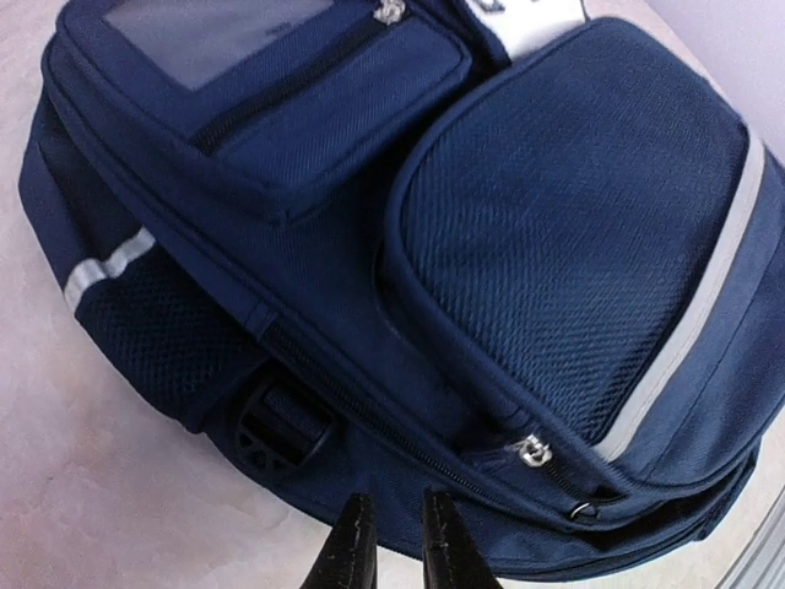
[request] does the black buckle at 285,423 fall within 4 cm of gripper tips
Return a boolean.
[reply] False
